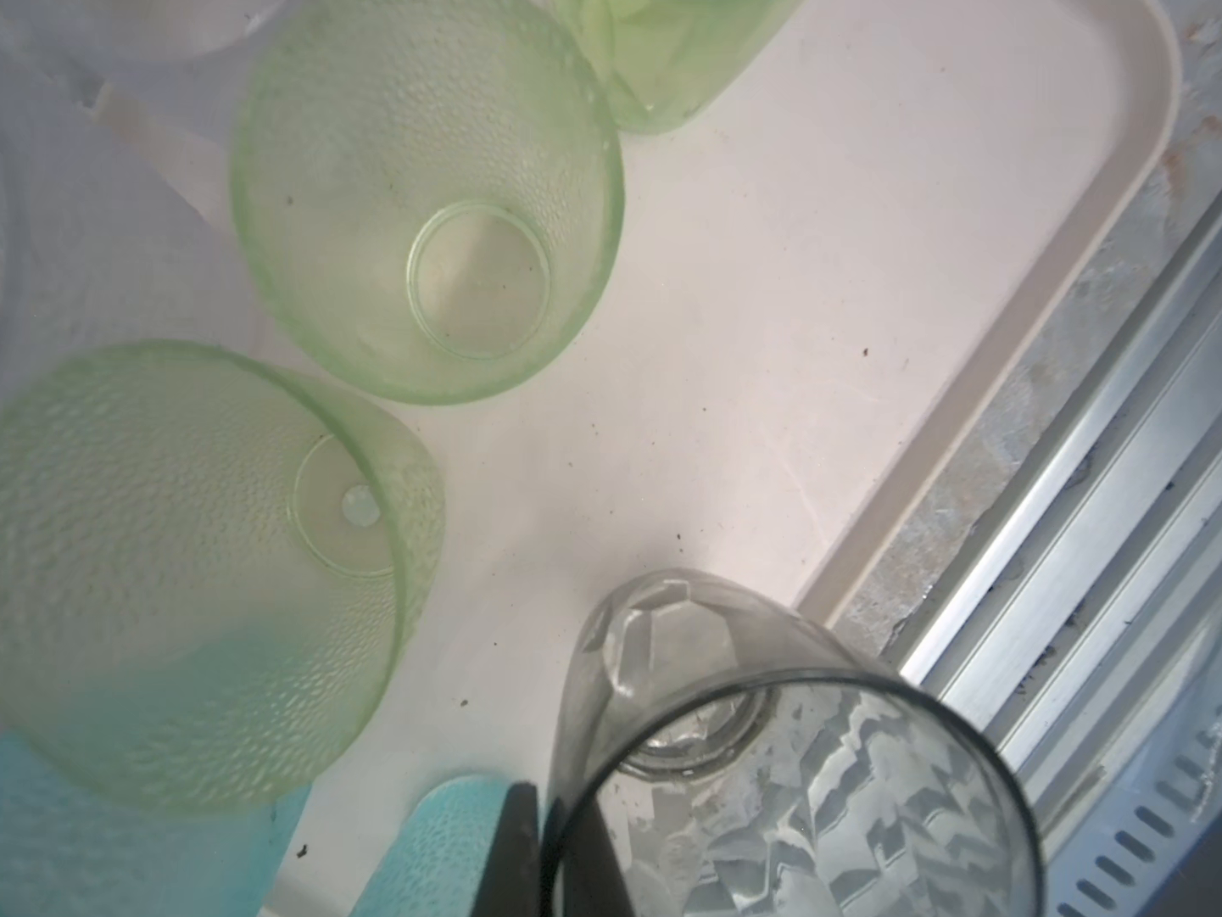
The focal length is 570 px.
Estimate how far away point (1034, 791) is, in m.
0.208
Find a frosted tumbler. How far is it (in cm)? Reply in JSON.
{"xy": [474, 301], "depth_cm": 18.6}
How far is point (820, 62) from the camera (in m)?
0.178
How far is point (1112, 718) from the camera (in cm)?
20.5
